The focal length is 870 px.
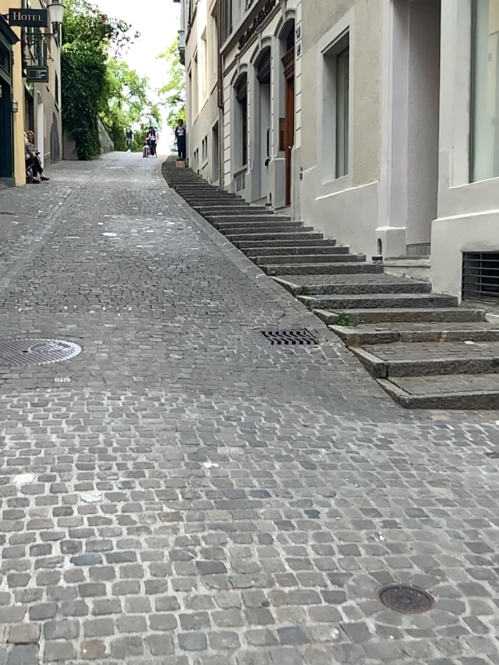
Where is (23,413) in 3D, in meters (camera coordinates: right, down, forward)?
(-1.14, 0.41, 4.35)

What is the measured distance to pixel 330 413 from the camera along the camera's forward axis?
480cm

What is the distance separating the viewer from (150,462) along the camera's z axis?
3878 millimetres

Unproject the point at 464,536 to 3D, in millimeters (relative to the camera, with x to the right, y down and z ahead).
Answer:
(825, 781, 3396)

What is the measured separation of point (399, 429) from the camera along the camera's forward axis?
4655mm

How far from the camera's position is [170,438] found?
4.21 m

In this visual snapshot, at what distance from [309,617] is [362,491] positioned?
1.10 m

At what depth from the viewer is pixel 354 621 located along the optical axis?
271cm

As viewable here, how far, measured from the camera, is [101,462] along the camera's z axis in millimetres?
3834

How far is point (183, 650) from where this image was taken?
8.19ft

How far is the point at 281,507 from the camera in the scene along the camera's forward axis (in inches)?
138

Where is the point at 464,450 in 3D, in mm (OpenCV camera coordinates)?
(1078, 590, 4417)

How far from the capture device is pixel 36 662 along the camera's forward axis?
2.39 metres
